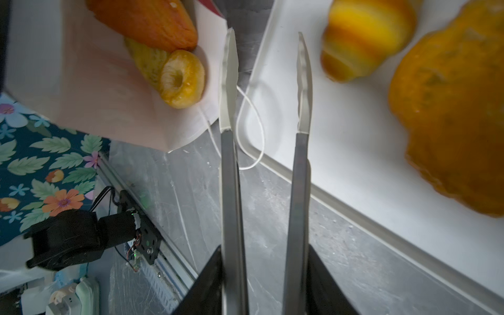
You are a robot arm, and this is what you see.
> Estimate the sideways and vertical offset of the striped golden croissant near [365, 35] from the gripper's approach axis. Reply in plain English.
Shift 7.8 centimeters right and 10.1 centimeters up.
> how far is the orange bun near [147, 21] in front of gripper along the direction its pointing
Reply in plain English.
23.6 centimeters in the pointing direction.
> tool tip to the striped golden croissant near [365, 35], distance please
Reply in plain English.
Looks like 15.8 centimeters.
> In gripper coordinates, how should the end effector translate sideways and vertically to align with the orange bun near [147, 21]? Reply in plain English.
It's 15.9 centimeters left and 12.9 centimeters up.
